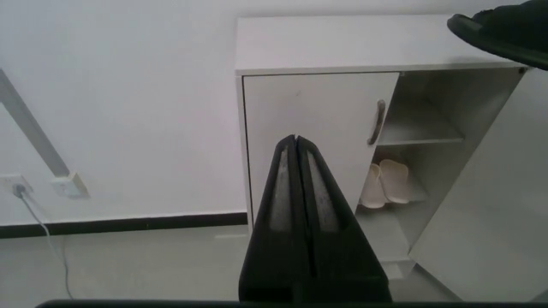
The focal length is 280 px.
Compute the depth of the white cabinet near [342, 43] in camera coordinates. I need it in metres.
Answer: About 0.495 m.
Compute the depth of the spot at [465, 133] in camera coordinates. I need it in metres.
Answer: About 0.642 m.
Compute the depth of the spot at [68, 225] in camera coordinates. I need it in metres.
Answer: About 1.046 m.
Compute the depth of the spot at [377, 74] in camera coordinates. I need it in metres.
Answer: About 0.442 m.
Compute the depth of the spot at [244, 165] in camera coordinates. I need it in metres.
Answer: About 0.525 m.
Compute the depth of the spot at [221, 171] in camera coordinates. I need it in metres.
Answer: About 0.937 m.
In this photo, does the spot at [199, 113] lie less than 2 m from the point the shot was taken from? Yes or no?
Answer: Yes.
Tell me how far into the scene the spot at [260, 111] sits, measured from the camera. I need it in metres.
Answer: About 0.461 m.
